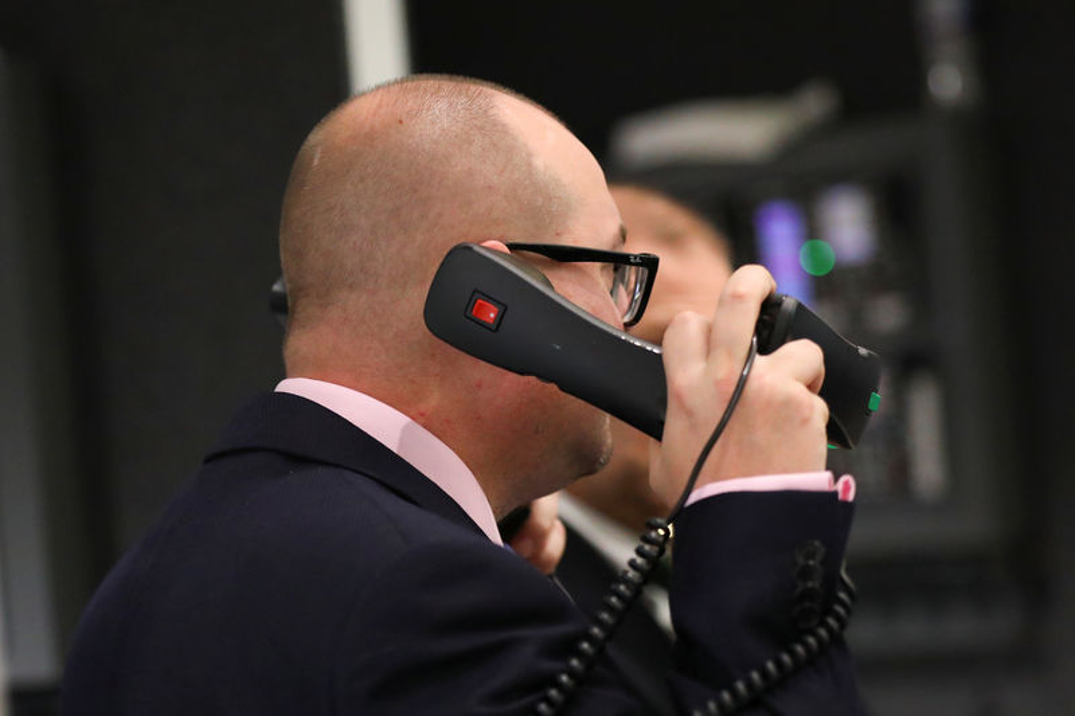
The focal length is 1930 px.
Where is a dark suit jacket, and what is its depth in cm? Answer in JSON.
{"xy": [406, 593], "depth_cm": 99.2}
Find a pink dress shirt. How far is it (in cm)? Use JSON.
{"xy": [466, 482], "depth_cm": 114.4}
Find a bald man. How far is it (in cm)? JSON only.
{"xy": [450, 453], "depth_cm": 113.7}
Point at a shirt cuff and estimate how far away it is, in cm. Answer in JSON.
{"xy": [780, 485], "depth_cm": 107.1}
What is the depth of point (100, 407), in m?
1.493
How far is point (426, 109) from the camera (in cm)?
116.8
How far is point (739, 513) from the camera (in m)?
1.064
